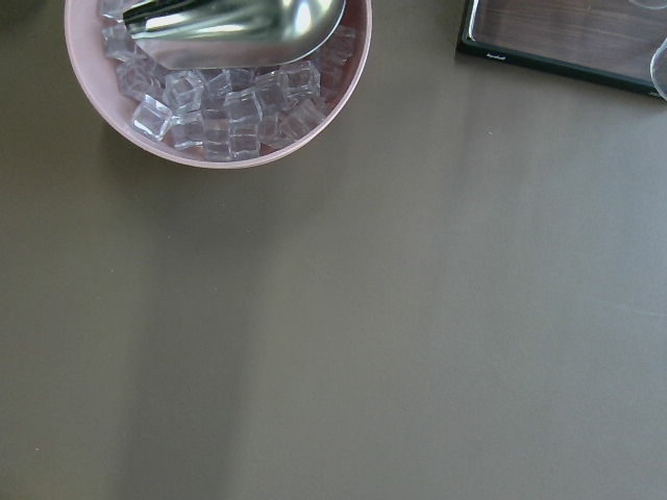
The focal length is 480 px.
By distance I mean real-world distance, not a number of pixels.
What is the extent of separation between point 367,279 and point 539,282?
0.147m

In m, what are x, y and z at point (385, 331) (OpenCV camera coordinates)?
(0.042, 0.070, 0.402)

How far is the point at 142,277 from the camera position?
397 mm

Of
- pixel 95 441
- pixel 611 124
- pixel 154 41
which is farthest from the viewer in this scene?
pixel 611 124

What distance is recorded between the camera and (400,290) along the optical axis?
0.405m

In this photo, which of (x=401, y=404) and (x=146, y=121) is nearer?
(x=146, y=121)

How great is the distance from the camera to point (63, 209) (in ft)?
1.301

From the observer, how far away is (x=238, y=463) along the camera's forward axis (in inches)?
15.44

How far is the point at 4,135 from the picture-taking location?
39.8cm

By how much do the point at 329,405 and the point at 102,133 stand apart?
29.4 cm

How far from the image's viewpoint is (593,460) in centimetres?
40.4

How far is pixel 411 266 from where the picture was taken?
40.6cm

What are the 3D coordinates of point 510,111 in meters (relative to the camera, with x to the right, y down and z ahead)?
(0.151, -0.118, 0.416)

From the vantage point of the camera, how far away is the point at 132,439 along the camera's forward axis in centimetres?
39.0

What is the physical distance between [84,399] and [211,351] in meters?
0.108

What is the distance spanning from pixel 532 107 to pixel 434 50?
0.098 m

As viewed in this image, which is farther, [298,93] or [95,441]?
[95,441]

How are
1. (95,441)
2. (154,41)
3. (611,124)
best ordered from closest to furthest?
(154,41)
(95,441)
(611,124)

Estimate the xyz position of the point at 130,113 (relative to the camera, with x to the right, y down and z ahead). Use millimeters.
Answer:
(-146, -97, 346)

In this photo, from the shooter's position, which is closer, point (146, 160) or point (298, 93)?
point (298, 93)

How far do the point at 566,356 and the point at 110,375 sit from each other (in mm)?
378

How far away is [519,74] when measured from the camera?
41.8cm

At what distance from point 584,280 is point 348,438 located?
0.240 m
